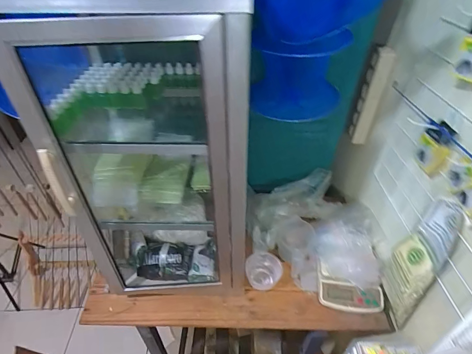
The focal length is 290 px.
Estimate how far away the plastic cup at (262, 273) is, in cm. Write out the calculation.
Edges: (264, 251), (264, 290)
Actual size: about 10.7 cm
Size in the image = 290 - 251 = 39 px
Distance from the camera = focal length * actual size / size in the image = 290 * 10.7 / 39 = 79.6 cm
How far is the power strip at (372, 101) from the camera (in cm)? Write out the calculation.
Edges: (387, 46), (353, 143)
Actual size: about 27.4 cm
Size in the image = sqrt((387 - 353)^2 + (143 - 46)^2) = 103 px
Distance from the camera = focal length * actual size / size in the image = 290 * 27.4 / 103 = 77.1 cm
